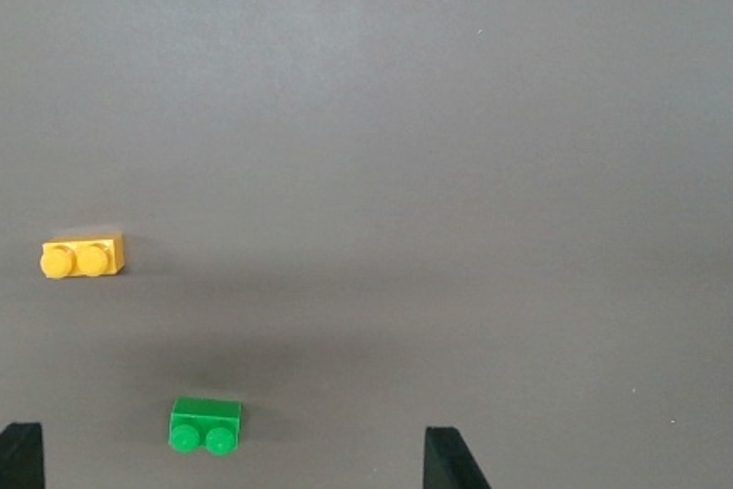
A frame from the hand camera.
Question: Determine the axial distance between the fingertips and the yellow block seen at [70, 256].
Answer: Approximately 38.5 centimetres.

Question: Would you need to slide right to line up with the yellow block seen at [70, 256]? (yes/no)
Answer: no

